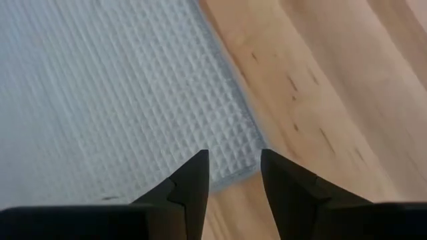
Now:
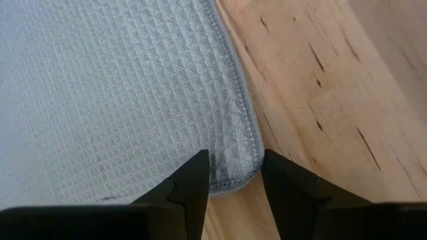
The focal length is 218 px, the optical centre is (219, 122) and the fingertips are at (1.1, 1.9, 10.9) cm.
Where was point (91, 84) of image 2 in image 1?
[90, 100]
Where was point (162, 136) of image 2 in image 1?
[168, 144]
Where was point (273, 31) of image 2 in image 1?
[261, 62]
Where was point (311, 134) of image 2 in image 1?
[291, 134]
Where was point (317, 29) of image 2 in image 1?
[291, 62]
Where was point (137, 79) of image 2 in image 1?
[143, 95]
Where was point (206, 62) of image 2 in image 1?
[211, 82]
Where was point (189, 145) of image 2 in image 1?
[195, 149]
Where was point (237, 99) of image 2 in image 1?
[242, 110]
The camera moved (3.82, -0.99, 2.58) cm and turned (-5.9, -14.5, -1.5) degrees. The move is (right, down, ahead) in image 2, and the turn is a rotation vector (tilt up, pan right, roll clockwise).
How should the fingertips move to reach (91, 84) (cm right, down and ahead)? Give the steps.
Same point in image 1: (90, 100)
Lens distortion: small
Corrected for the turn = (90, 100) rotated by (5.9, 14.5, 1.5) degrees = (156, 78)
Shift in x = 156 - 91 = 65 px
Pixels from centre = 156 - 219 = -63 px
Depth = (focal length * move right - pixels from centre * move ahead) / shift = (218 * 3.82 - (-63) * 2.58) / 65 = (832.76 - (-162.54)) / 65 = 995.3 / 65 = 15.3 cm
Right of the camera = (x - centre x) * depth / focal length = (91 - 219) * 15.3 / 218 = -9.0 cm
Down from the camera = (y - centre y) * depth / focal length = (84 - 122) * 15.3 / 218 = -2.7 cm
Offset = (right, down, depth) - fingertips = (-9.0, -2.7, 15.3) - (1.1, 1.9, 10.9) = (-10.1, -4.6, 4.4) cm
Between the fingers? no
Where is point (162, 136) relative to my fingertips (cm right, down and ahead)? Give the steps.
Same point in image 1: (168, 144)
Lens distortion: small
Corrected for the turn = (168, 144) rotated by (5.9, 14.5, 1.5) degrees = (224, 120)
Shift in x = 224 - 162 = 62 px
Pixels from centre = 224 - 219 = 5 px
Depth = (focal length * move right - pixels from centre * move ahead) / shift = (218 * 3.82 - 5 * 2.58) / 62 = (832.76 - 12.9) / 62 = 819.86 / 62 = 13.2 cm
Right of the camera = (x - centre x) * depth / focal length = (162 - 219) * 13.2 / 218 = -3.5 cm
Down from the camera = (y - centre y) * depth / focal length = (136 - 122) * 13.2 / 218 = 0.8 cm
Offset = (right, down, depth) - fingertips = (-3.5, 0.8, 13.2) - (1.1, 1.9, 10.9) = (-4.6, -1.1, 2.3) cm
Between the fingers? no
